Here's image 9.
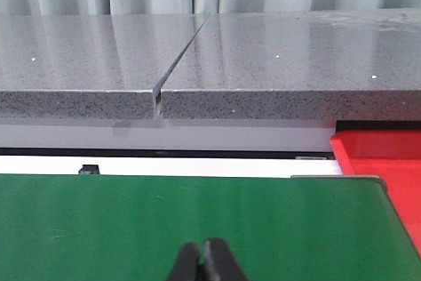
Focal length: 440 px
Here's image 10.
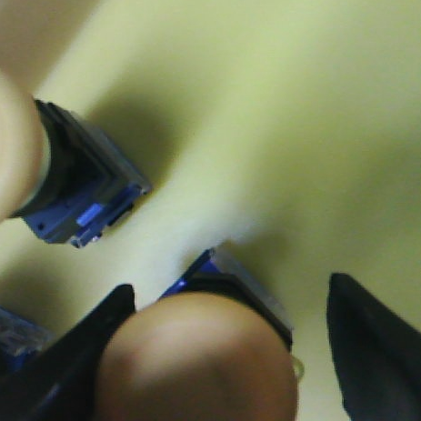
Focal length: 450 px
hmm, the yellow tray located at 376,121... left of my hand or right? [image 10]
Right
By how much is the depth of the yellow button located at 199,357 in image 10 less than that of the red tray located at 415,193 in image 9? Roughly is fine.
402 millimetres
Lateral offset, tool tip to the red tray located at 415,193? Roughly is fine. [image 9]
Right by 229 millimetres
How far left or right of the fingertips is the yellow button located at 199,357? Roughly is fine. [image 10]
Left by 8 millimetres
